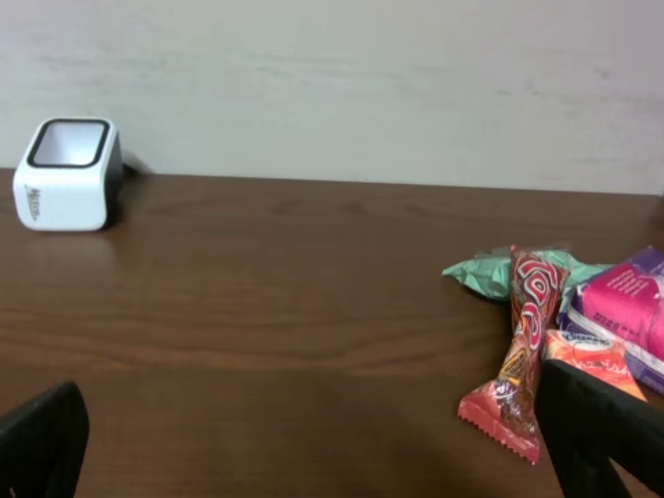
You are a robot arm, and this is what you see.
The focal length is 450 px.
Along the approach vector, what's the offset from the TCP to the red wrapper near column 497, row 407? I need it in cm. 14.2cm.
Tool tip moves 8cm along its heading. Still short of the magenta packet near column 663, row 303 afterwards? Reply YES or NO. YES.
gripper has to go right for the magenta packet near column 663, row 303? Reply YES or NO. YES.
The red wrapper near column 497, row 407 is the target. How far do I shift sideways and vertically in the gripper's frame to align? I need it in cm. 12.4cm to the right, 13.6cm down.
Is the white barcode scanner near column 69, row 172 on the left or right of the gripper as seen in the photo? Left.
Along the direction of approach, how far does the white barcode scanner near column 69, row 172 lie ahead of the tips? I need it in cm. 34.4cm.
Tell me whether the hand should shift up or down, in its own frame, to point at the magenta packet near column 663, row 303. Down.
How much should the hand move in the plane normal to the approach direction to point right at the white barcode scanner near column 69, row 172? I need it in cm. 22.0cm to the left, 4.1cm down.
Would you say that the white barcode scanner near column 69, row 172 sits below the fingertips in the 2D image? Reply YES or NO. NO.
